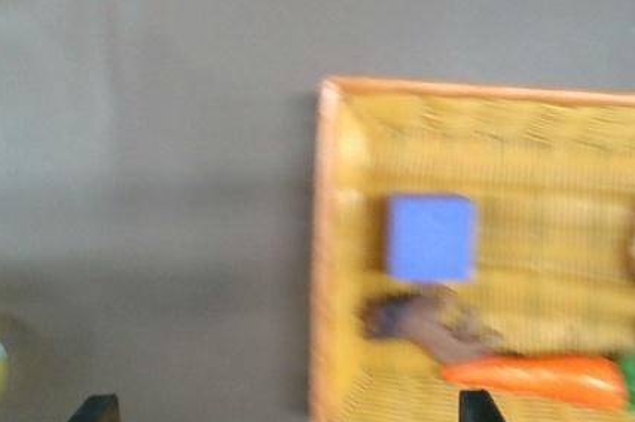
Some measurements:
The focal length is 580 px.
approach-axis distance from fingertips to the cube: 27.0 centimetres
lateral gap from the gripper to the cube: right: 8.9 centimetres
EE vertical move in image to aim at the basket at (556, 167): up
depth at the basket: 48.3 centimetres
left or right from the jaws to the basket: right
